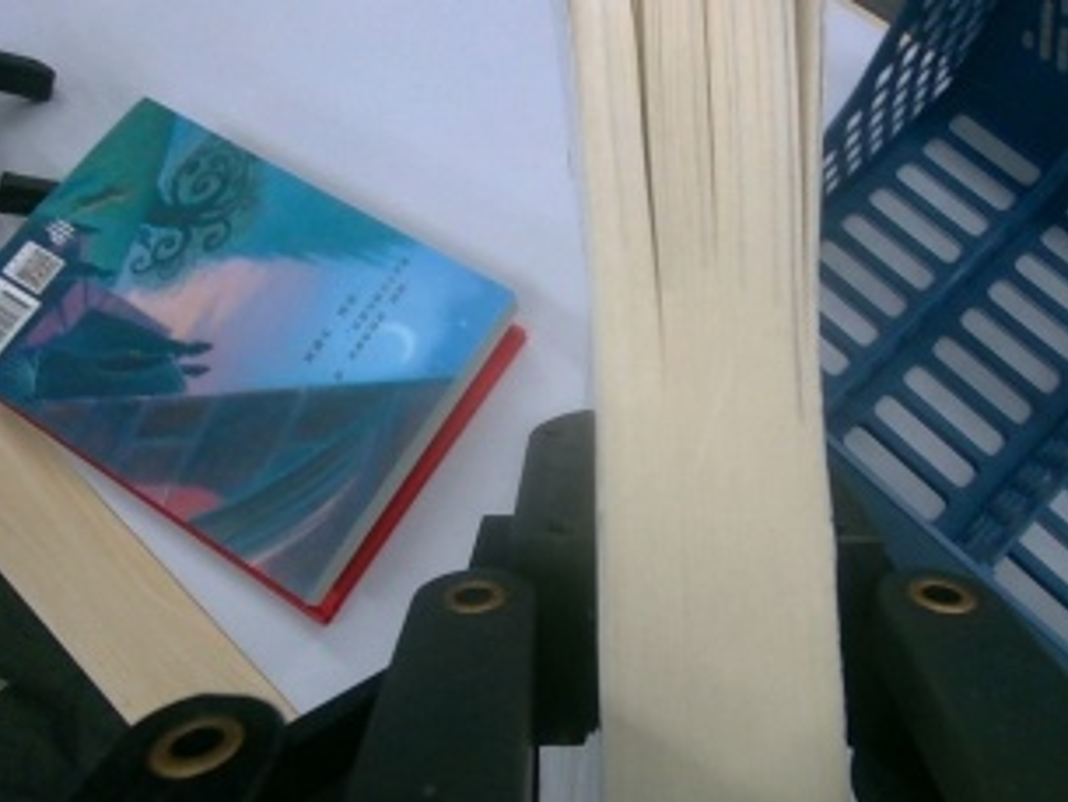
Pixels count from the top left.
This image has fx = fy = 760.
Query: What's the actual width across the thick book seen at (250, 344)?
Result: approx. 169 millimetres
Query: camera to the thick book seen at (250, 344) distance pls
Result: approx. 359 millimetres
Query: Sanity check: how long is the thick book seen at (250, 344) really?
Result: approx. 243 millimetres
